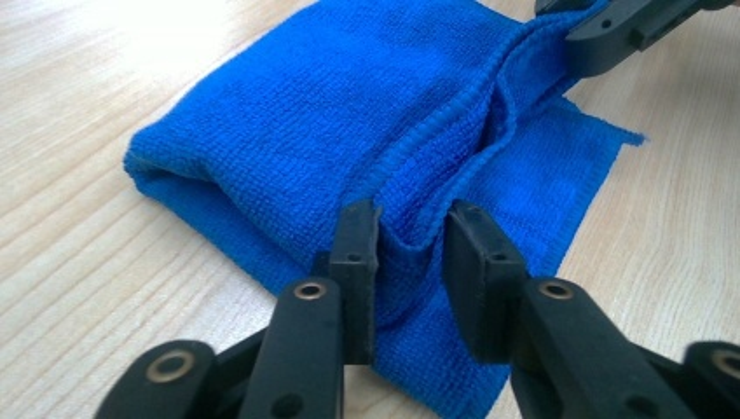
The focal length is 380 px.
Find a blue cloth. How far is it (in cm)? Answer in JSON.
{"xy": [391, 103], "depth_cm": 13.0}
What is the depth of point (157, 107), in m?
0.16
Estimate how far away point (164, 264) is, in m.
0.13
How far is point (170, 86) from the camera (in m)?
0.17
